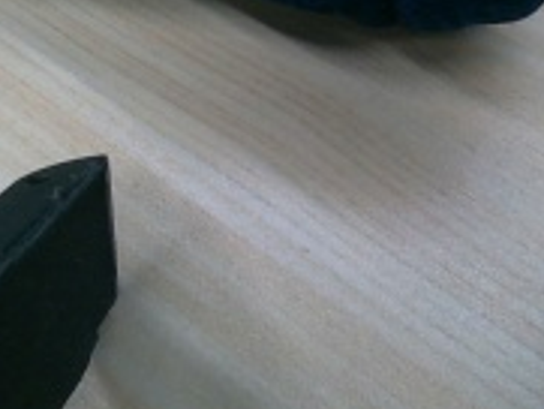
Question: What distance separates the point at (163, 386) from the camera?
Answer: Roughly 0.101 meters.

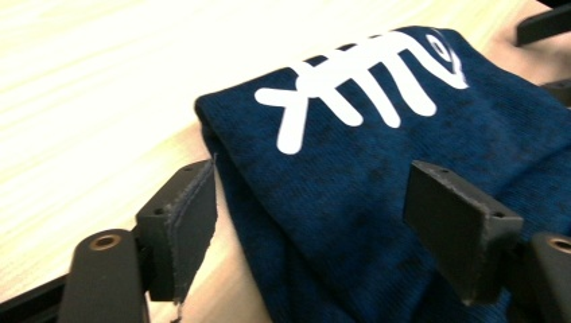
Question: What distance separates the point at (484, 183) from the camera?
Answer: Roughly 0.126 meters.

